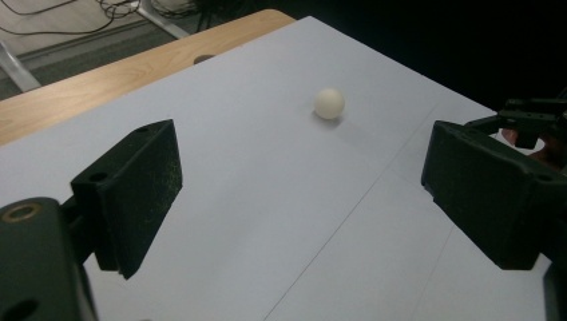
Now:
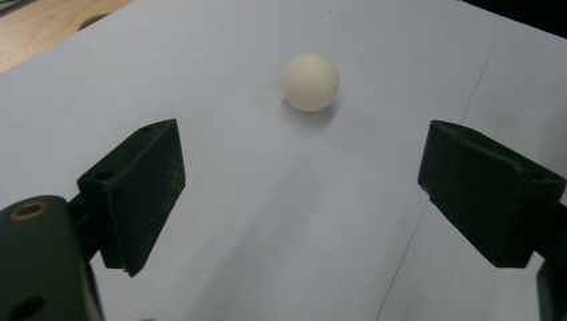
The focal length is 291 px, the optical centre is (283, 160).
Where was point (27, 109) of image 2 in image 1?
[179, 96]
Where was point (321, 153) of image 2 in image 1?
[331, 139]
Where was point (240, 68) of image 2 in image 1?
[289, 93]
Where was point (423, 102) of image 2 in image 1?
[391, 124]
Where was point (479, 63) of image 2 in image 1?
[428, 110]
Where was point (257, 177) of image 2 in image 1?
[297, 144]
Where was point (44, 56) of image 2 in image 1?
[184, 73]
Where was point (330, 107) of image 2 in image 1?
[338, 118]
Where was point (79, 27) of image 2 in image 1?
[194, 61]
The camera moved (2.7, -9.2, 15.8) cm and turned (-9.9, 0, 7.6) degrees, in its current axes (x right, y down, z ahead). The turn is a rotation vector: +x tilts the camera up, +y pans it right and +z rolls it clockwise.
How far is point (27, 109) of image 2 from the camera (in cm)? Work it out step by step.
In image 1: (179, 96)
Lens distortion: small
With the camera's turn undone = (179, 96) rotated by (9.9, 0, -7.6) degrees = (162, 56)
Parallax in x = 162 - 27 = 135 px
Pixels from centre = 162 - 283 = -121 px
Depth = (focal length · move right - pixels from centre · move ahead) / parallax = (291 · 2.7 - (-121) · 15.8) / 135 = (785.7 - (-1911.8)) / 135 = 2697.5 / 135 = 20.0 cm
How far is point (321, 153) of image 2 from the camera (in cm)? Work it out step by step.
In image 1: (331, 139)
Lens distortion: small
With the camera's turn undone = (331, 139) rotated by (9.9, 0, -7.6) degrees = (326, 81)
Parallax in y = 81 - 153 = -72 px
Pixels from centre = 81 - 160 = -79 px
Depth = (focal length · move down - pixels from centre · move ahead) / parallax = (291 · (-9.2) - (-79) · 15.8) / (-72) = (-2677.2 - (-1248.2)) / (-72) = -1429 / (-72) = 19.8 cm
